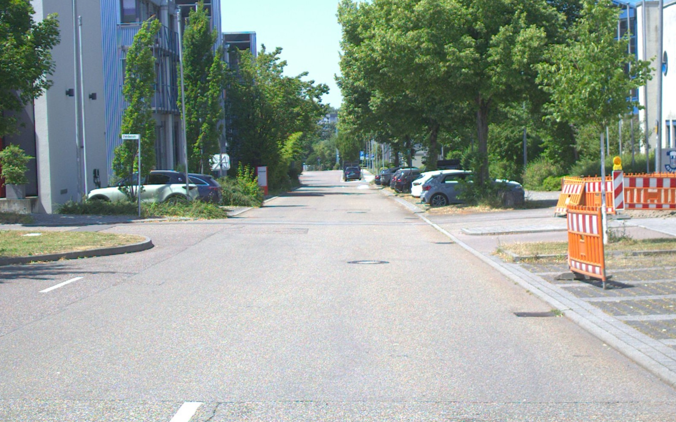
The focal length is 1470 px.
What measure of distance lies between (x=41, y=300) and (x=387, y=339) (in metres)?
6.19

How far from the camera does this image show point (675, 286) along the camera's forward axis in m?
20.0

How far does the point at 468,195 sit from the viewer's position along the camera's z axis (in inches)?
2241

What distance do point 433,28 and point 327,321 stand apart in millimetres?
35208

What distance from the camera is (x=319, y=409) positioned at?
33.5 ft

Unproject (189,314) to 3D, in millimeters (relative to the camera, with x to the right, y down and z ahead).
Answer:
(-1756, 1211, 17349)

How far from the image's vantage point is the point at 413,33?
52.9 meters

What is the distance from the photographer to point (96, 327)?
51.5ft

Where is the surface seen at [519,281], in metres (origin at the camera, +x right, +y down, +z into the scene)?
(2.76, 1.06, 22.47)

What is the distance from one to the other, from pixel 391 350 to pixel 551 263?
41.5 feet

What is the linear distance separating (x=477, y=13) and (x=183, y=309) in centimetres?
3424

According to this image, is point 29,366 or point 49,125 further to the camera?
point 49,125

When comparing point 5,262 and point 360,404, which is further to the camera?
point 5,262

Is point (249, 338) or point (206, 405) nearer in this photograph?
point (206, 405)

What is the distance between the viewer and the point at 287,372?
1214 cm

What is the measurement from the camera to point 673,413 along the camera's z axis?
1013 centimetres

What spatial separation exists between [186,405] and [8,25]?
38.3m

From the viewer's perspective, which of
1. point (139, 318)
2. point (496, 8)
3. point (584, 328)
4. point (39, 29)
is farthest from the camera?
point (496, 8)

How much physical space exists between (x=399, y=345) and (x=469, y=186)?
4065 cm

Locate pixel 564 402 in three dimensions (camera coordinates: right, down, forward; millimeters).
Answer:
(1634, 1375, 10669)

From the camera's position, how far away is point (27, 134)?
48276 mm

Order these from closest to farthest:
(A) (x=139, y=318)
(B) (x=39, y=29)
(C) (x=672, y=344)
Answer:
1. (C) (x=672, y=344)
2. (A) (x=139, y=318)
3. (B) (x=39, y=29)

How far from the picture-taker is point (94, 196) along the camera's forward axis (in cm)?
4964
